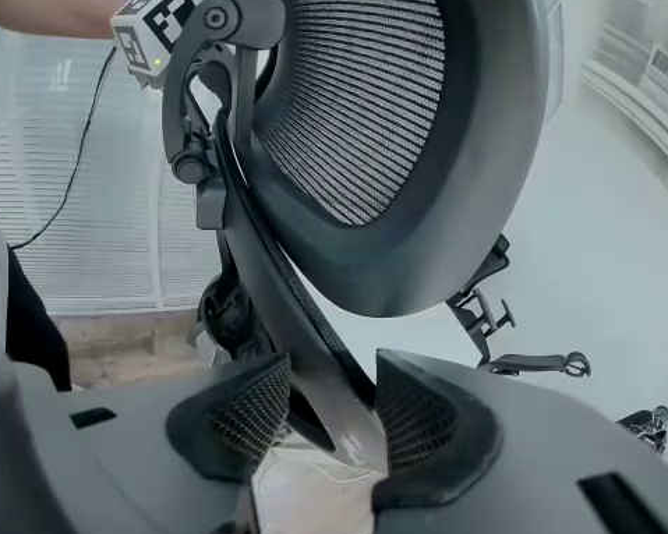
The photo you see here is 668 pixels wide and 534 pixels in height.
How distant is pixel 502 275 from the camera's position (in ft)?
5.441

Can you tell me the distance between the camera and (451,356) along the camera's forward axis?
0.593 metres

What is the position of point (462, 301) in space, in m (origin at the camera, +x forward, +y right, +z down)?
(1.611, 1.076, 0.309)

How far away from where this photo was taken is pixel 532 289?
4.820ft

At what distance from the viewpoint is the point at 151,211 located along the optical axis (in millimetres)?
566

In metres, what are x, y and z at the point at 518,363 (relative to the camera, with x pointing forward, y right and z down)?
(0.997, 1.118, 0.616)

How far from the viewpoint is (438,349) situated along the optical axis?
58.5 centimetres

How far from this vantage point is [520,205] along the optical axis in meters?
1.457

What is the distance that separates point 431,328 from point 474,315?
4.267 feet

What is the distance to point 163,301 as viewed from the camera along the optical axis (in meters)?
0.880

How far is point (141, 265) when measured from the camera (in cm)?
70.6

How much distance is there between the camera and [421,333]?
1.957 ft

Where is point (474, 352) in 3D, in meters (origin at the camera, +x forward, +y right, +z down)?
(0.674, 0.517, 0.324)
